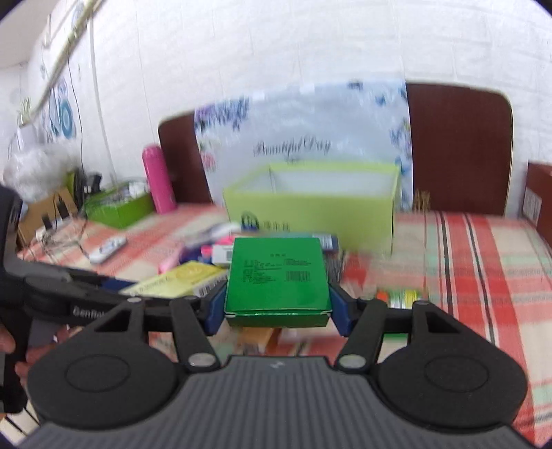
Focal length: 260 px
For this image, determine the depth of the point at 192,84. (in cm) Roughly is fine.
Approximately 56 cm.
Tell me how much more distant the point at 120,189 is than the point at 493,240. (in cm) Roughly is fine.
The point at 120,189 is farther by 49 cm.
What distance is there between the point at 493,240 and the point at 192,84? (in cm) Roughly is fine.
Approximately 72 cm.
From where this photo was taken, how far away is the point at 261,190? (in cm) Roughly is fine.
Somewhere near 49 cm.
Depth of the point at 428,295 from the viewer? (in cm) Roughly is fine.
The point at 428,295 sits about 25 cm away.
